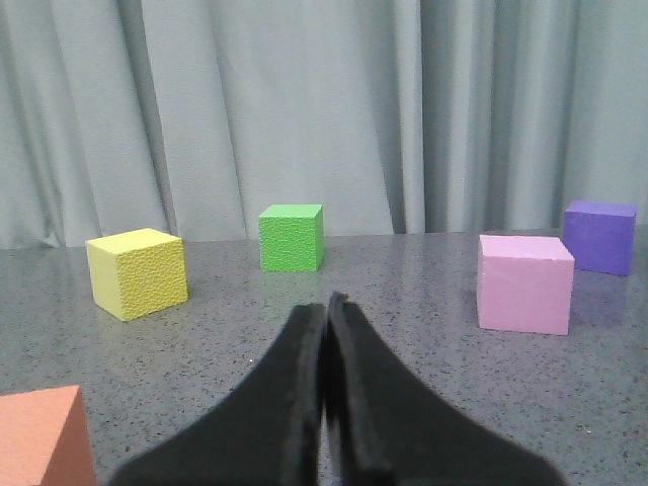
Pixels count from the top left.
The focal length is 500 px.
Please check if the yellow cube seen at (138, 272)'s width goes beyond 15 centimetres. Answer yes or no.
no
what depth is the pale pink cube seen at (524, 272) at
No need to be exact.
37 centimetres
